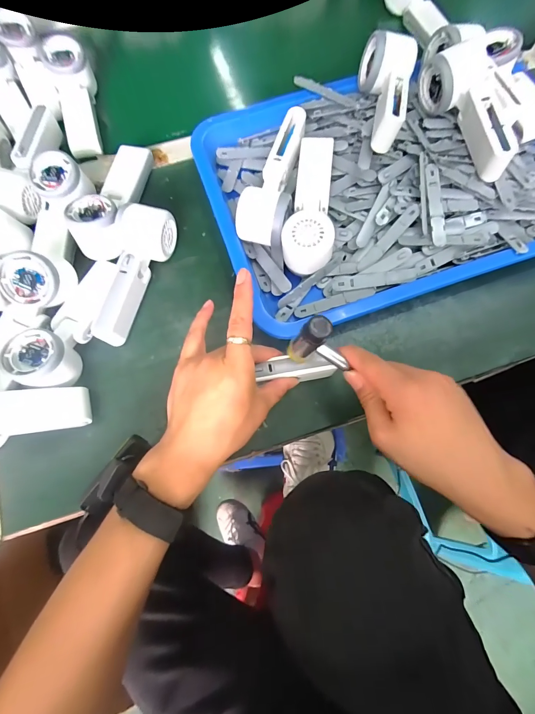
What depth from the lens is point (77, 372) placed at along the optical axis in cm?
35.7

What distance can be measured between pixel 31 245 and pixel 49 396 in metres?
0.193

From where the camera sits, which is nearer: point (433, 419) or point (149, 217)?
point (433, 419)

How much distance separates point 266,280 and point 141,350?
0.169 m

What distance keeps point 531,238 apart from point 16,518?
26.05 inches

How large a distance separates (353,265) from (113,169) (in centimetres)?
33.2

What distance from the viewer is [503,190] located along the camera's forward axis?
0.364m

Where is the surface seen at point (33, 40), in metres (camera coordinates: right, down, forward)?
(-0.351, -0.473, 0.478)

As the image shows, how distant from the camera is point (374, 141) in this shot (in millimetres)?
370

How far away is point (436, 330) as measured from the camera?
37.3cm

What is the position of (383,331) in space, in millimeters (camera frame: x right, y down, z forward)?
(138, -31, 382)

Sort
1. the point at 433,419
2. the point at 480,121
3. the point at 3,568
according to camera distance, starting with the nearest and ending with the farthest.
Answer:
the point at 433,419, the point at 480,121, the point at 3,568

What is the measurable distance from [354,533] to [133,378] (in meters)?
0.276

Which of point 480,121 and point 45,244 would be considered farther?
point 45,244

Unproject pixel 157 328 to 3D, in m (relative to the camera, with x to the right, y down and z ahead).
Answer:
(-0.129, -0.033, 0.375)

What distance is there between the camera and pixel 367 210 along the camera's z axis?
0.386 metres

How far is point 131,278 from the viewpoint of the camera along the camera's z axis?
1.171ft

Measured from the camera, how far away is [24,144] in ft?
1.314

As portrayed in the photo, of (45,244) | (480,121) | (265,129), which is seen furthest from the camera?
(265,129)

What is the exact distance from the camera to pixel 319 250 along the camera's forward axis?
1.130 feet

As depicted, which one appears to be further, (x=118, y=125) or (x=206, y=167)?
(x=118, y=125)

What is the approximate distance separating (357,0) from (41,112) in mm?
1132

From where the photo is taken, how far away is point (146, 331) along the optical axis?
0.375 metres
